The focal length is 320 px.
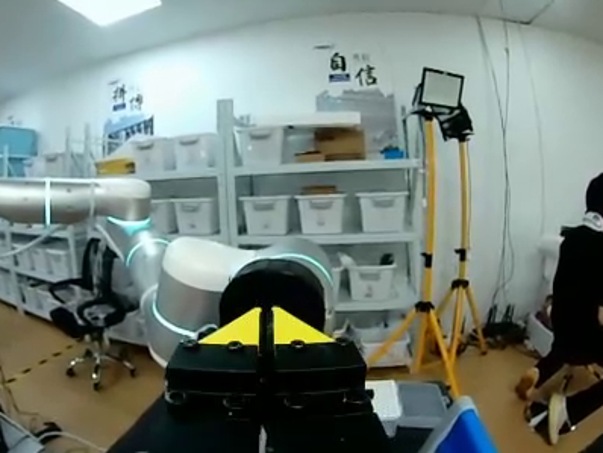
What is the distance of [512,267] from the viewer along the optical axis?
218.4cm

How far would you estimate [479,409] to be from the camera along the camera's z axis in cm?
137.8

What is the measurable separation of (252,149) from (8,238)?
2805 millimetres

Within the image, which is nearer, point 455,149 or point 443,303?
point 443,303

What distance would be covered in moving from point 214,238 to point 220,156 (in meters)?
0.505

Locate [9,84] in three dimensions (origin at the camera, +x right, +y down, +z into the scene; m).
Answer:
(-3.448, -1.617, 2.314)

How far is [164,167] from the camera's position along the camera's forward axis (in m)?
1.954

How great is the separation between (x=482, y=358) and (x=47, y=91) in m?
4.891

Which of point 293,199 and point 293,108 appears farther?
point 293,108

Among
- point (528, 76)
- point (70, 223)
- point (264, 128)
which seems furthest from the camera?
point (528, 76)

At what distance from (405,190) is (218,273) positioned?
2.030 meters

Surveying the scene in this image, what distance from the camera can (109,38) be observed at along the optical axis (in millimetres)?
2085

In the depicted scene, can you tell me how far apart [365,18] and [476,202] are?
5.455 feet

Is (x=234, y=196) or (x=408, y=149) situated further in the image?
(x=408, y=149)

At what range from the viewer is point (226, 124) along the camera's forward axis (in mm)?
1816

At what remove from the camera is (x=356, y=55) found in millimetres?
2170

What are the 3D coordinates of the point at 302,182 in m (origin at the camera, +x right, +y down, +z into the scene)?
(0.006, -0.313, 2.268)

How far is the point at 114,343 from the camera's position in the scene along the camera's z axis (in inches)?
86.32

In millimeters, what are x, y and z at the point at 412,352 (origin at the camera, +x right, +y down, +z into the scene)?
(720, 809, 1851)

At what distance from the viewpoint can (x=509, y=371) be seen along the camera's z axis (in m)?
1.634

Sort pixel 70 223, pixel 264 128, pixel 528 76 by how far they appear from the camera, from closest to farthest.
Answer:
pixel 70 223, pixel 264 128, pixel 528 76

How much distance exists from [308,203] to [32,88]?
12.091ft

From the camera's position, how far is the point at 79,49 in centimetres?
211.9
